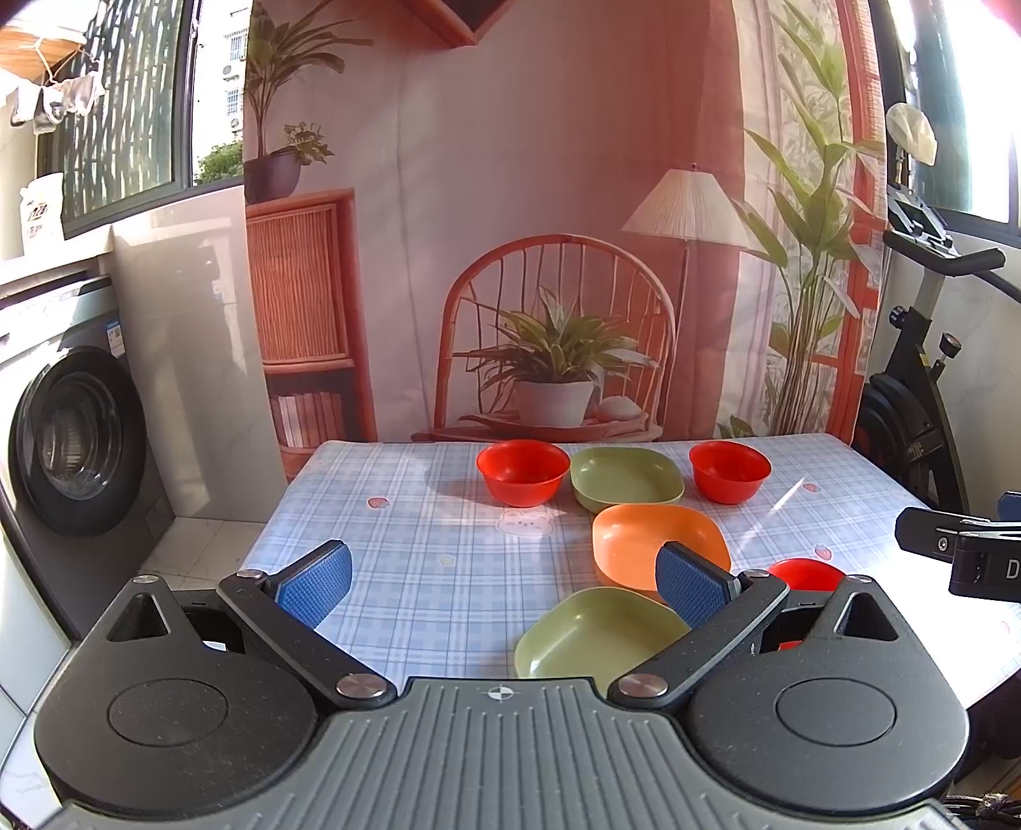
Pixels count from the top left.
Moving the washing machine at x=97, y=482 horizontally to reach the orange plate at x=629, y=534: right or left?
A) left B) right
B)
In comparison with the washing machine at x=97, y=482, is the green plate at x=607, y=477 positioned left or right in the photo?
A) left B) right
B)
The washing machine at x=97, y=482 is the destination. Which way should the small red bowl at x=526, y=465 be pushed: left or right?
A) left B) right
A)
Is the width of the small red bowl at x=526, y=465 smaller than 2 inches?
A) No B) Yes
A)
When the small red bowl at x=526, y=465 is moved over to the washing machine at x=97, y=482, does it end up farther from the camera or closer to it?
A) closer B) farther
B)
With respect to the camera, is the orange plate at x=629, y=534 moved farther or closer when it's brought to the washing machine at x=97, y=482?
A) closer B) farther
B)
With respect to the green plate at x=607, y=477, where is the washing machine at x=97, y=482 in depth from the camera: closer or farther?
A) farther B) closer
A)
